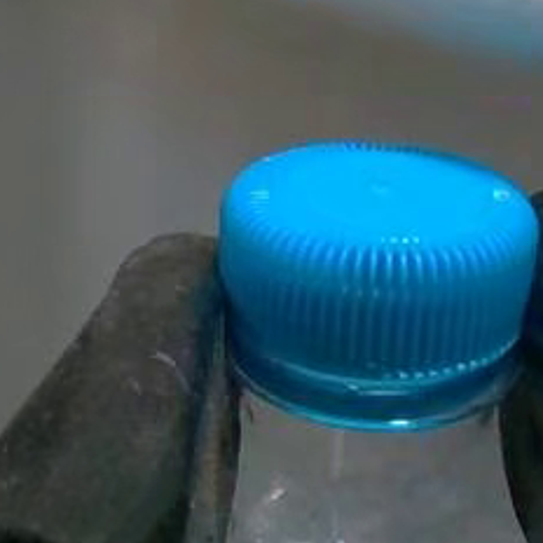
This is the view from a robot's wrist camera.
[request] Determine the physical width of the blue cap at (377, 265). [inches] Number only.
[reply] 1.0
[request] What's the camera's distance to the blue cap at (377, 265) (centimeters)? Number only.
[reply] 7.3
